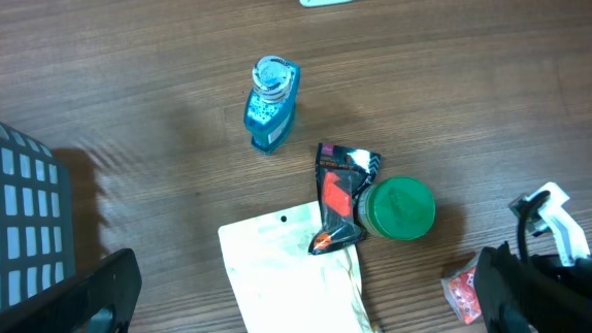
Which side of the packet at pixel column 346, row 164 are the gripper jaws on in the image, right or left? left
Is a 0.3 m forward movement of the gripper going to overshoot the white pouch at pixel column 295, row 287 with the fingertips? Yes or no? Yes.
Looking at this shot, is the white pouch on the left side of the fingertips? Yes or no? Yes.
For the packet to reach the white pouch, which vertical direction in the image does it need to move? down
